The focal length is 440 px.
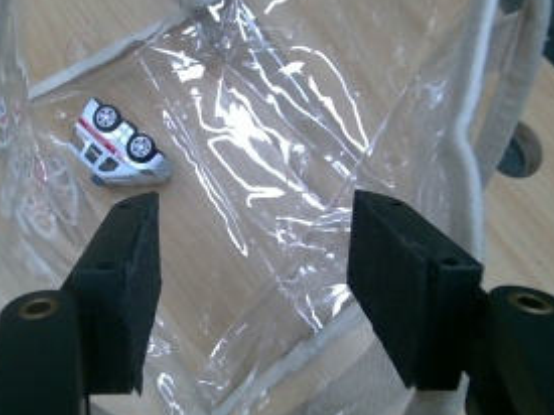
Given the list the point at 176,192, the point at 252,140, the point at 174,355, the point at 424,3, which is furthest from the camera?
the point at 424,3

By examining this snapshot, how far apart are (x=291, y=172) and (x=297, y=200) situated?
0.067 ft

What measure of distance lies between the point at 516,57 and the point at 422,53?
20.3 centimetres

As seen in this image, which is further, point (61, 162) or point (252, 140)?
point (252, 140)

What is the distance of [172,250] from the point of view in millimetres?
272

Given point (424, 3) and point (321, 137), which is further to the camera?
point (424, 3)

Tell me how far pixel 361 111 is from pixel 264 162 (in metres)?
0.084

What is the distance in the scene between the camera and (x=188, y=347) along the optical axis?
0.260 metres

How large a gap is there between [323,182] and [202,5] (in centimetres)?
15.7

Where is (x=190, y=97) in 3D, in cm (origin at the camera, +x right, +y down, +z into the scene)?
(-6.1, -7.8, 30.2)

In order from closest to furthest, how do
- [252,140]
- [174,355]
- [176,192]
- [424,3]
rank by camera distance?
[174,355] < [176,192] < [252,140] < [424,3]

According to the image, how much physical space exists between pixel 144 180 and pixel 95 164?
2.9 centimetres

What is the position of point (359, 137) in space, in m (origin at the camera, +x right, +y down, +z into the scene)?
(0.058, -0.050, 0.322)

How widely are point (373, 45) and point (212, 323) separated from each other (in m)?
0.240

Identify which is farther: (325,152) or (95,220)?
(325,152)

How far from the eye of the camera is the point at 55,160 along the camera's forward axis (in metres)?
0.269

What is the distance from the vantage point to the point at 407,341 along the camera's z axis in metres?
0.081

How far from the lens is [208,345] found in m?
0.263

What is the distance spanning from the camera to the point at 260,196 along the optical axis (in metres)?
0.295

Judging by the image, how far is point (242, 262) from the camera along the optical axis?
0.280 meters

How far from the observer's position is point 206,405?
0.250 metres

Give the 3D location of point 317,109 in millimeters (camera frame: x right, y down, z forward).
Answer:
(28, -71, 321)

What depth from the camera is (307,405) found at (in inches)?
10.42
